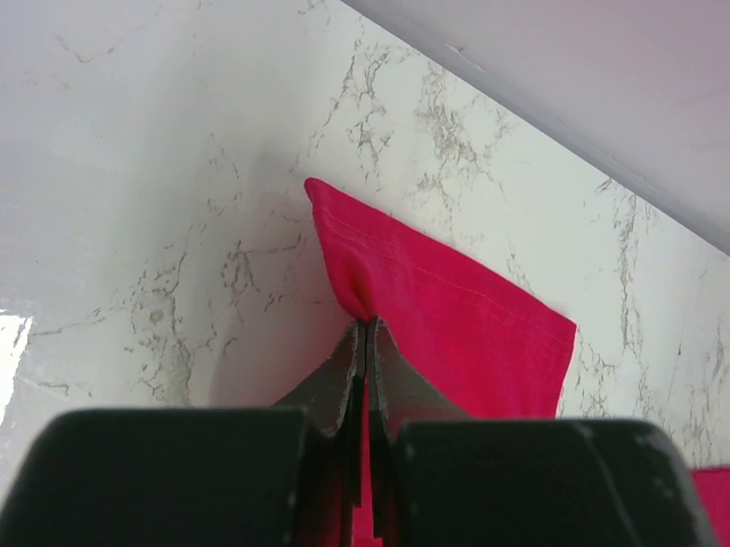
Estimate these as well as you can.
the spot at pixel (383, 288) distance from the spot at pixel (522, 122) (mm): 129
farther object (the spot at pixel (383, 288) | the spot at pixel (631, 174)): spot at pixel (631, 174)
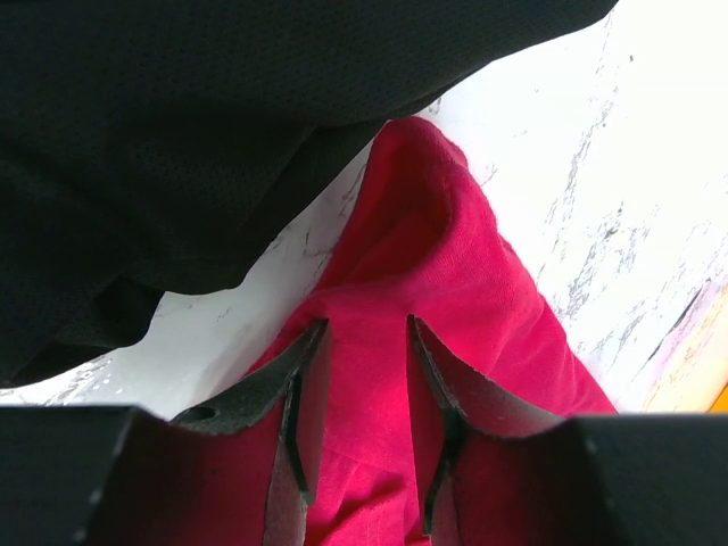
the spot at pixel (407, 529) distance from the spot at pixel (481, 61) (mm): 216
farther object (the spot at pixel (562, 107) | the spot at pixel (445, 114)): spot at pixel (562, 107)
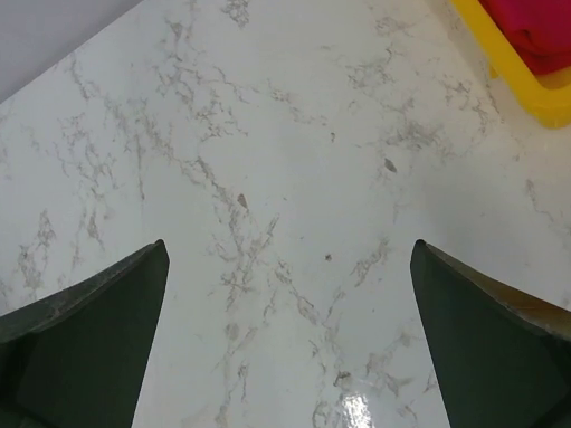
the spot at pixel (248, 32) distance from the spot at pixel (159, 7) (mm): 157
farther object (the spot at pixel (159, 7) | the spot at pixel (134, 257)): spot at pixel (159, 7)
